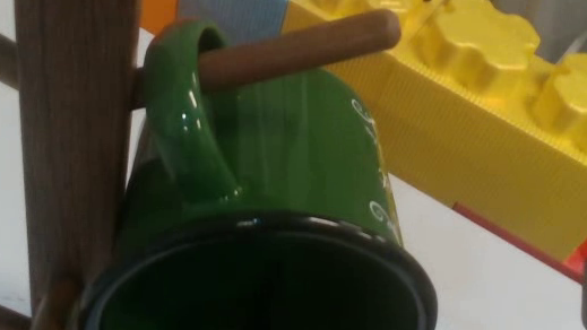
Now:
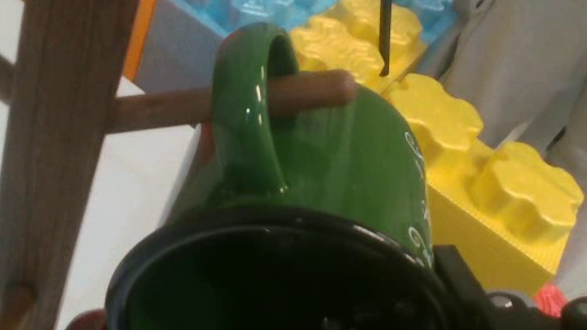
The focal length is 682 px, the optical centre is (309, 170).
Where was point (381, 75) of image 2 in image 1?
[425, 0]
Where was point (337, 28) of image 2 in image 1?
out of view
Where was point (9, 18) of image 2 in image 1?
out of view
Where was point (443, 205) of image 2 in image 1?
[504, 130]
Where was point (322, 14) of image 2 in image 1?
out of view
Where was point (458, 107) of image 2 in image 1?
[511, 24]
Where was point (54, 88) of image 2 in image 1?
[61, 67]
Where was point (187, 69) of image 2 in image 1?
[223, 20]
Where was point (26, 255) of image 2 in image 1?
[68, 247]
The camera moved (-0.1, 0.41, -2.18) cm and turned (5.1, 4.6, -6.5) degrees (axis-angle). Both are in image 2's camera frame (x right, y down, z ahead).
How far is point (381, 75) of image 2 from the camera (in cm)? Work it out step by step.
Same point in image 1: (425, 0)
Lens distortion: small
With the camera's turn undone = (425, 0) rotated by (-5.1, -4.6, 6.5) degrees = (382, 75)
Disparity in x = 382 − 381 = 1 px, too small to triangulate
Depth by eye ≈ 94.4 cm
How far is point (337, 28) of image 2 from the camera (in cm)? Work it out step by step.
Same point in image 1: out of view, so can't triangulate
Depth by eye ≈ 93.7 cm
